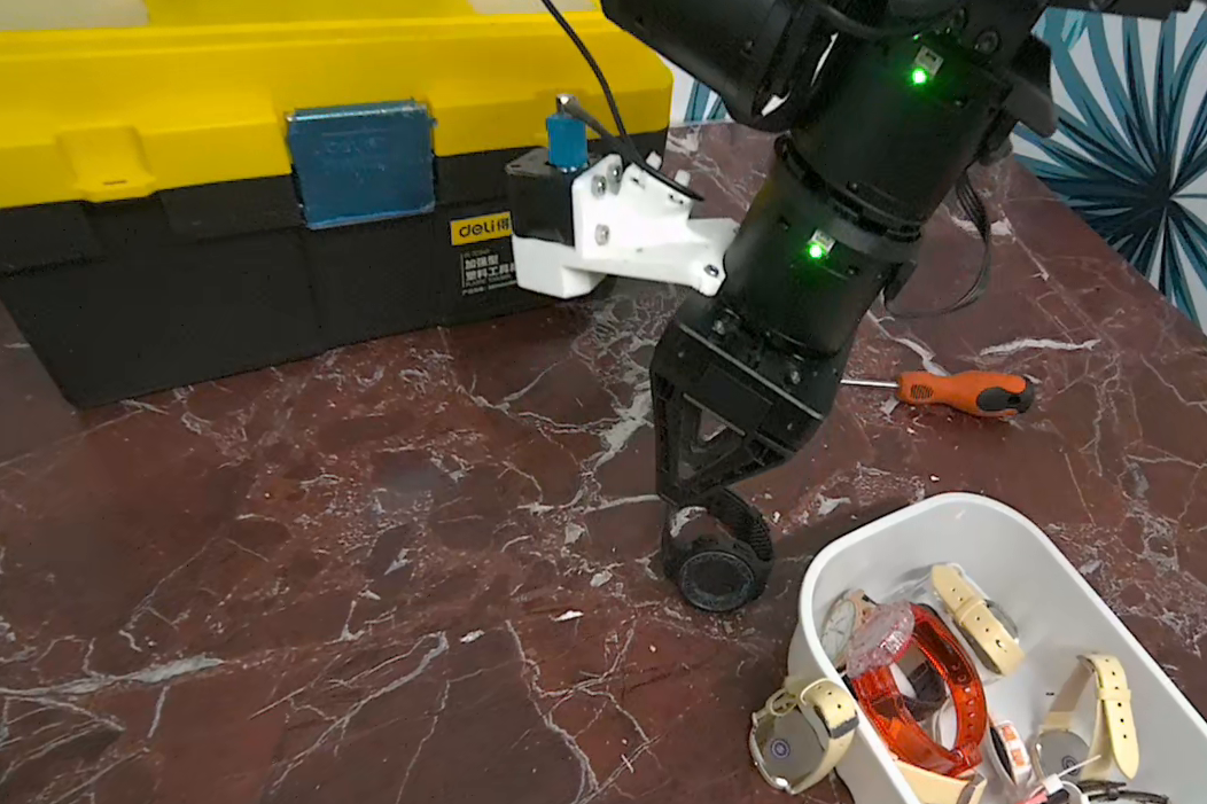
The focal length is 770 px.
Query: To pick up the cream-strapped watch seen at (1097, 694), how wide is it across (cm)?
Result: 4 cm
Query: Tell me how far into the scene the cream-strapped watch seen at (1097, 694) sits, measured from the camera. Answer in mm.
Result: 385 mm
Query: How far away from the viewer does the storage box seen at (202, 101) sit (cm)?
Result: 33 cm
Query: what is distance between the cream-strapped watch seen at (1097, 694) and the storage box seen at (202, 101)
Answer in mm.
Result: 489 mm
